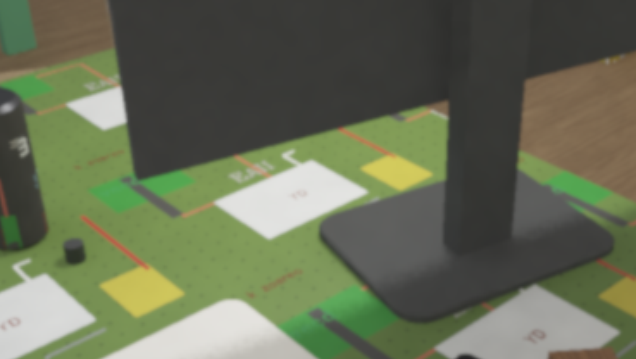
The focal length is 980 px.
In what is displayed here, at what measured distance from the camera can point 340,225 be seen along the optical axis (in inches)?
33.82

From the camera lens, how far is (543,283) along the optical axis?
31.09 inches

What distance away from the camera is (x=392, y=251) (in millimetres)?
821

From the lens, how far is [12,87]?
1157 mm

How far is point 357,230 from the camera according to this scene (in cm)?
85.1

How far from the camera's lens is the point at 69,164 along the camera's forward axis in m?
0.99
